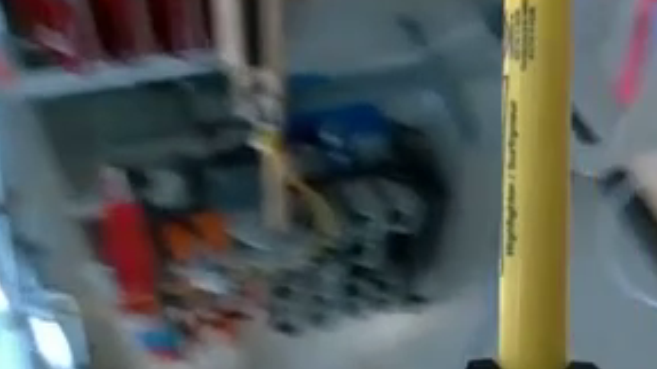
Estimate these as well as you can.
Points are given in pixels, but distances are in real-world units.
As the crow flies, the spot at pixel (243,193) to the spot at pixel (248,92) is 0.46 m.
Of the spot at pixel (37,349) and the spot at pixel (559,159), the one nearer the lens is the spot at pixel (559,159).
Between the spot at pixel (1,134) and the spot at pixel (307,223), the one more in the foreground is the spot at pixel (307,223).
